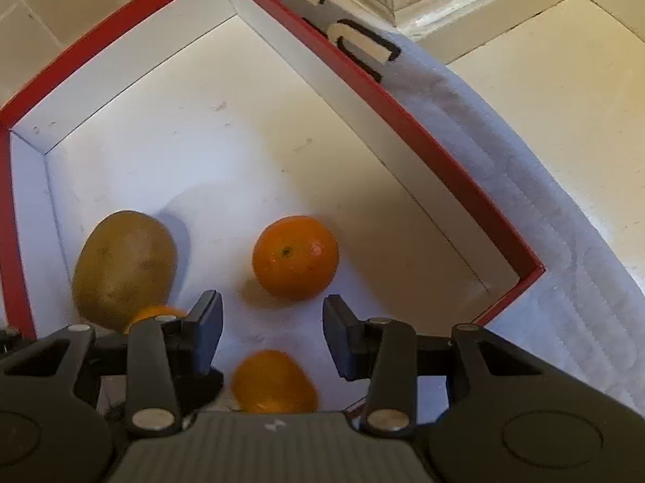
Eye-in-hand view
Query: how far is it the loose mandarin near (296, 258) to the brown kiwi near (125, 268)
Result: approximately 8.6 cm
Query: Which is the more faraway one, the red-rimmed white box near (110, 51) or the brown kiwi near (125, 268)?
Result: the red-rimmed white box
Query: Quick check: width of the loose mandarin near (296, 258)?
Result: approximately 4.1 cm
Query: So how far away from us is the loose mandarin near (296, 258) in this picture?
Result: approximately 17.9 cm
